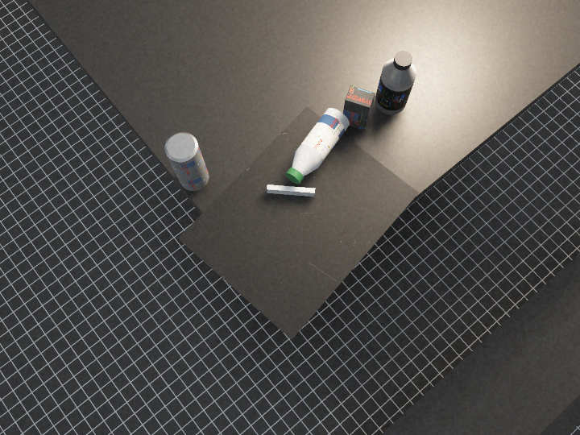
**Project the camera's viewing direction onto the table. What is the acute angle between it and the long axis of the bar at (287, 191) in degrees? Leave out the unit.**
84

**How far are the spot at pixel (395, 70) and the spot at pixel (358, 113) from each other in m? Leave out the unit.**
0.100

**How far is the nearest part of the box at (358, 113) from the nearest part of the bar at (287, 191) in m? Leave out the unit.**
0.146

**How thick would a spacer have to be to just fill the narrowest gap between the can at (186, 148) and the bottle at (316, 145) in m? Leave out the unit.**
0.138

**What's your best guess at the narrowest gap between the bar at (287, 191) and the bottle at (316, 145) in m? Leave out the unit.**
0.005

